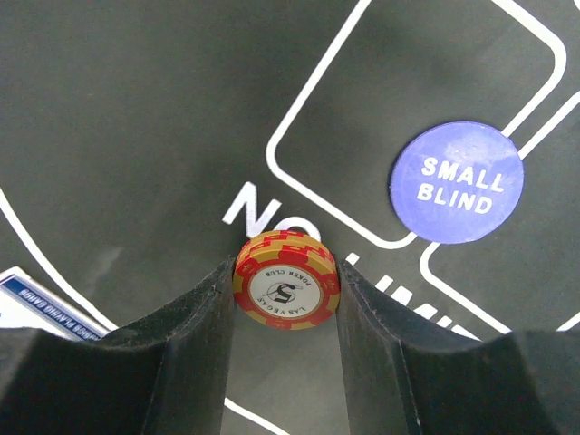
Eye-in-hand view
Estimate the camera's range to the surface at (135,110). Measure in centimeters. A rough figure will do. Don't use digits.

fifteen centimetres

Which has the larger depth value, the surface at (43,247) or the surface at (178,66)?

the surface at (43,247)

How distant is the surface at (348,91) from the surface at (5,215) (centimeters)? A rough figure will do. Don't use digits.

eighteen centimetres

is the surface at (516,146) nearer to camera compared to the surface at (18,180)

yes

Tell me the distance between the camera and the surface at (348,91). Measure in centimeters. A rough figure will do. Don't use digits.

thirteen centimetres

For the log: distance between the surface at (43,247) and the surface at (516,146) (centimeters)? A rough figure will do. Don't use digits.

twenty-two centimetres

